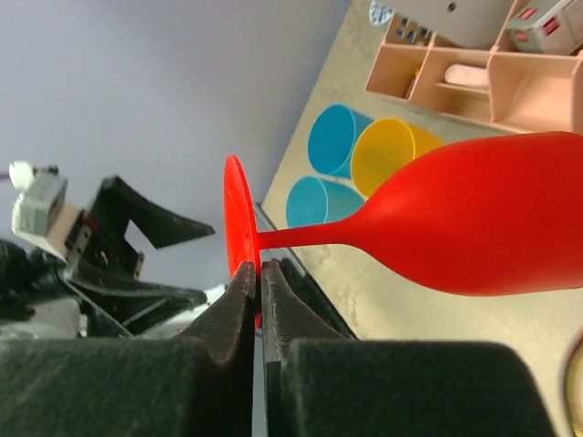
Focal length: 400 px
[INFO] depth diff point x=26, y=175 - point x=444, y=370: 11.2 inches.
[INFO] shallower of point x=455, y=120 and point x=485, y=227: Point x=485, y=227.
[INFO] point x=429, y=233 camera depth: 6.7 inches.
